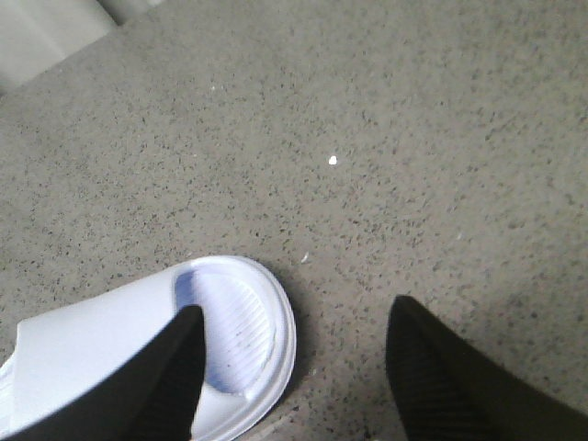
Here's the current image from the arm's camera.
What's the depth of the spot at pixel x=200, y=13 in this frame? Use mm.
It's 457 mm away.
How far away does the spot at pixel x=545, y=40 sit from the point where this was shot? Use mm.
281 mm, roughly.
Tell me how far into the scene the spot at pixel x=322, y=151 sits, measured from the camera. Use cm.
Approximately 29.5 cm.
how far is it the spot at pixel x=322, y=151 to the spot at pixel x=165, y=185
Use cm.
12.0 cm
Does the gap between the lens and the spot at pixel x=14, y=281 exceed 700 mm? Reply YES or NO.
NO
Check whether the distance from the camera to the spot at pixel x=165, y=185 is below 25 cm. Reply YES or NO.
NO
